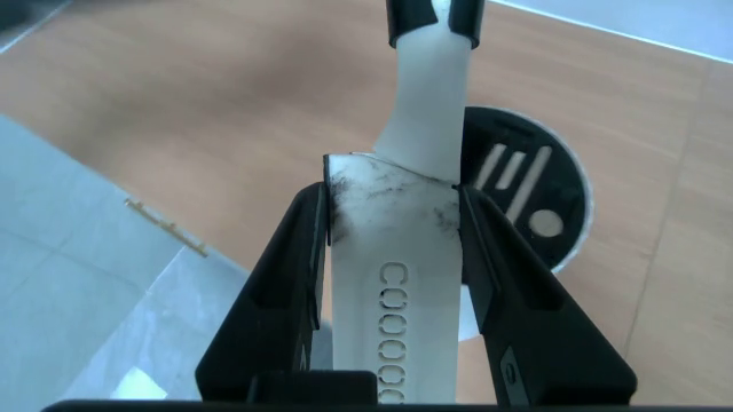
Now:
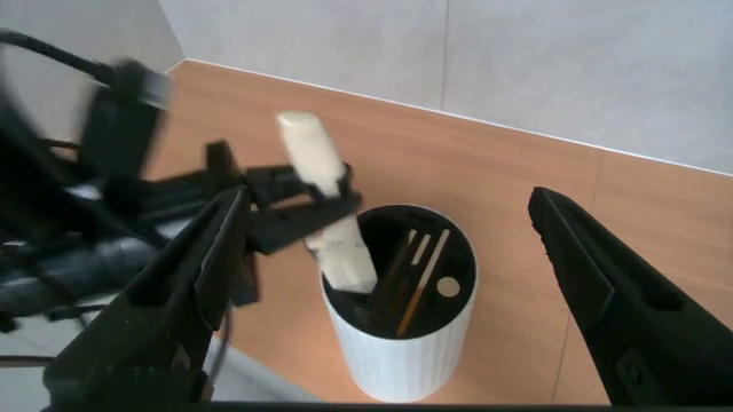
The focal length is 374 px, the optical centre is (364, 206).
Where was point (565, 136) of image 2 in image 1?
[667, 41]
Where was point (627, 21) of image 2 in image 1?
out of view
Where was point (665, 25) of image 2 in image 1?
out of view
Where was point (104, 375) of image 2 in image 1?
on the gripper
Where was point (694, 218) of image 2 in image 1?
out of view
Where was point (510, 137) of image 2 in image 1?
[592, 40]
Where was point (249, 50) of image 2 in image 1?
out of view
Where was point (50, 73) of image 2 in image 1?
out of view
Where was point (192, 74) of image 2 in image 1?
out of view
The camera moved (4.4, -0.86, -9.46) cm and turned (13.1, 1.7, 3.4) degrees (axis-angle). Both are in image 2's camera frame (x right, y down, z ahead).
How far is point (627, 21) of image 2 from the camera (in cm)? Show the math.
Same point in image 1: out of view, so can't triangulate
Depth by eye ≈ 53.6 cm
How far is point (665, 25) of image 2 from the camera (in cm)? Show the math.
Same point in image 1: out of view, so can't triangulate
Depth by eye ≈ 51.9 cm
